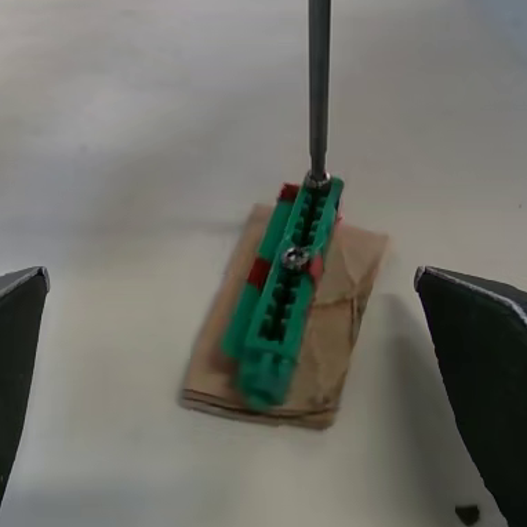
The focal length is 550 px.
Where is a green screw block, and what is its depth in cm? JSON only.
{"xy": [265, 329], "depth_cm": 10.1}
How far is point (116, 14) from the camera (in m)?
0.20
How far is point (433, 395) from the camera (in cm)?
9.7
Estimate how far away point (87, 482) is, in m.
0.09
